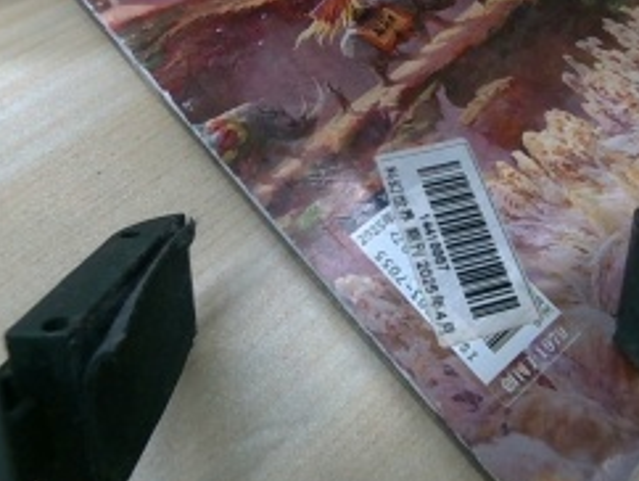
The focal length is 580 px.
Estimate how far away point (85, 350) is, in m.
0.062
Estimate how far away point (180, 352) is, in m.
0.092
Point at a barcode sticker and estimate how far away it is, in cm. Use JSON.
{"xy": [479, 305], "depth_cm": 10.1}
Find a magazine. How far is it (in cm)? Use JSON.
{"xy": [492, 67], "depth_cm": 12.7}
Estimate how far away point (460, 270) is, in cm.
10.4
